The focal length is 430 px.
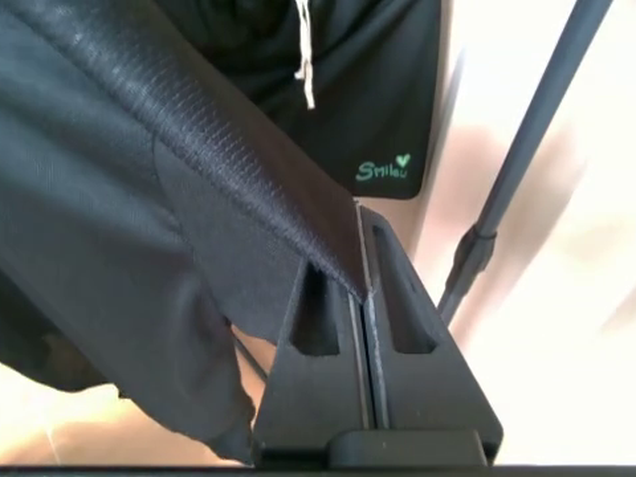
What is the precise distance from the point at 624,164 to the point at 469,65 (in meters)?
0.213

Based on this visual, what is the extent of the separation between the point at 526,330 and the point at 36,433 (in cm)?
111.6

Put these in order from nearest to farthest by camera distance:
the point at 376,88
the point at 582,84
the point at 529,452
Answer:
the point at 582,84, the point at 376,88, the point at 529,452

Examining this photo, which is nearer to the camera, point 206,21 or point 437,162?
point 206,21

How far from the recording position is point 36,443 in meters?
0.987

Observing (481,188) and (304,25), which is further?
(481,188)

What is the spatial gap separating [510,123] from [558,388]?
49.2cm

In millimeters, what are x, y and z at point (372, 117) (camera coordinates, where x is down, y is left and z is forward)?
(-183, -82, 642)

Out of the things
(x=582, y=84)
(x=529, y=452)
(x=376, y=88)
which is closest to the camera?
(x=582, y=84)

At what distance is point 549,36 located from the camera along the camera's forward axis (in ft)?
1.603

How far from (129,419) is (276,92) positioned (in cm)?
90.0

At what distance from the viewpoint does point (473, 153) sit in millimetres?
640

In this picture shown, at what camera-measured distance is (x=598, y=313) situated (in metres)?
0.631

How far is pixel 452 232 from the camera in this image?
774mm

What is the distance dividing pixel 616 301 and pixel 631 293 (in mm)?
33

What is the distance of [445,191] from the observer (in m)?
0.706

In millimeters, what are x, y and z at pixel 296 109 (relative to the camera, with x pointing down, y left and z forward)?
(-186, 32, 610)

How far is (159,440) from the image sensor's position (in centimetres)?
103.3

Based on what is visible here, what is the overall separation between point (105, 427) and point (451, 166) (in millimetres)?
993

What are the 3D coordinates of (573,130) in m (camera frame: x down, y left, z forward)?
(-0.119, -0.280, 0.465)

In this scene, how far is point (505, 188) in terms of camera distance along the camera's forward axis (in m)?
0.386

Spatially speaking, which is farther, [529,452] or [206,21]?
[529,452]

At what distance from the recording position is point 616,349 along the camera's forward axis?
614 mm
